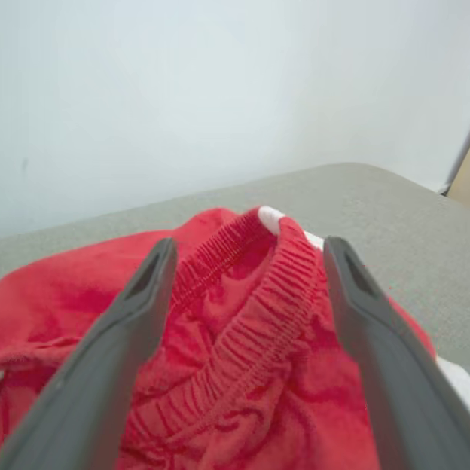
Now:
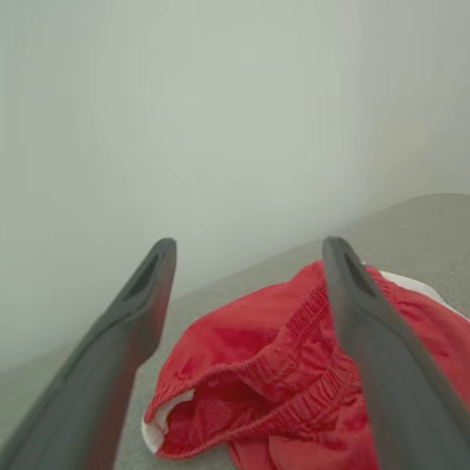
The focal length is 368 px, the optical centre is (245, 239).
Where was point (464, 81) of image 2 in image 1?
[406, 54]
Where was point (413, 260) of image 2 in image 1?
[330, 228]
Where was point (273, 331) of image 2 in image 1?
hidden
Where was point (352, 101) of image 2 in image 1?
[293, 40]
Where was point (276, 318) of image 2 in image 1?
hidden
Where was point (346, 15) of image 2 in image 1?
out of view
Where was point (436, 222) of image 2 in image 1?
[357, 191]
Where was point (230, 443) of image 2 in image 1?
hidden
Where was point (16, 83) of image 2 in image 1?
out of view
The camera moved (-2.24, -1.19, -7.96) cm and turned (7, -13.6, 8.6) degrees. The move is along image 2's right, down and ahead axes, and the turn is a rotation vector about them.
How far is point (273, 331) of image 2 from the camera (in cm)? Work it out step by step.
In image 1: hidden, so can't triangulate
Estimated depth ≈ 24.4 cm
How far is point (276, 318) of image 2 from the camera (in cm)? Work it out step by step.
In image 1: hidden, so can't triangulate
Estimated depth ≈ 25.2 cm
